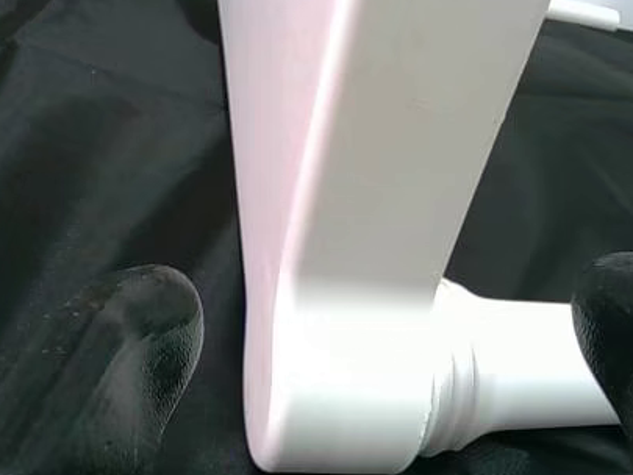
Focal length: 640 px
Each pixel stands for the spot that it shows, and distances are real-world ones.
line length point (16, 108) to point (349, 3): 8 inches
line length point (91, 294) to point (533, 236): 7 inches
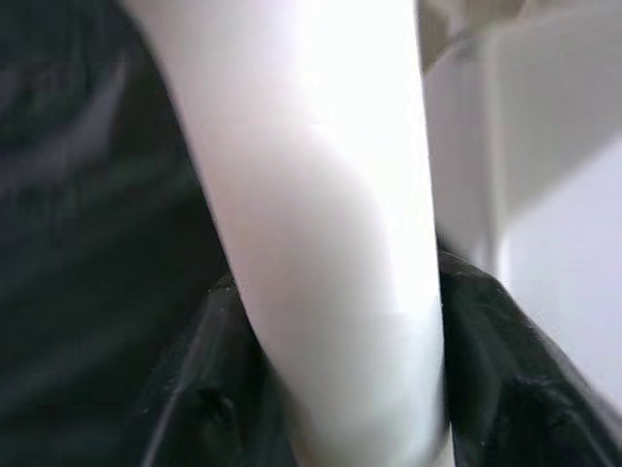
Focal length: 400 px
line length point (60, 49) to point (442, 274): 14 inches
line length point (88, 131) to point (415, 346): 11 inches
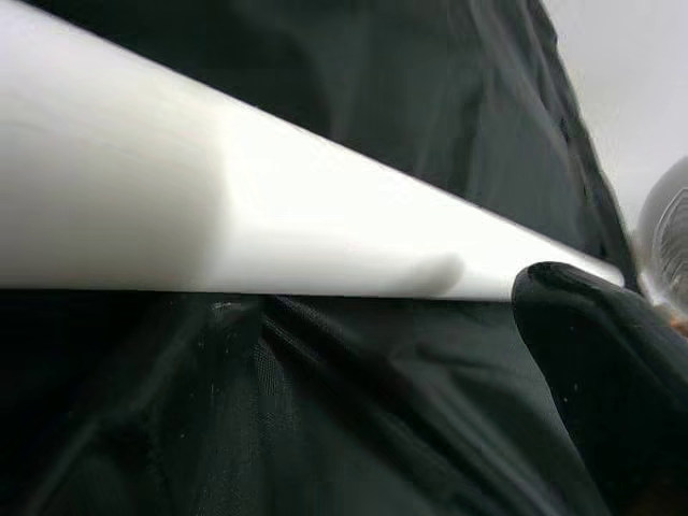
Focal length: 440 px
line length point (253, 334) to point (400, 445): 2 inches
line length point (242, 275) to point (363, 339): 2 inches
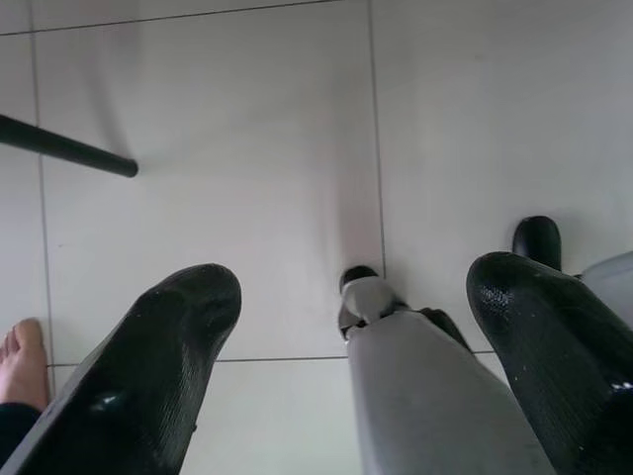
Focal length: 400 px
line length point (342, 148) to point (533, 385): 21 inches
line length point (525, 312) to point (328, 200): 21 inches
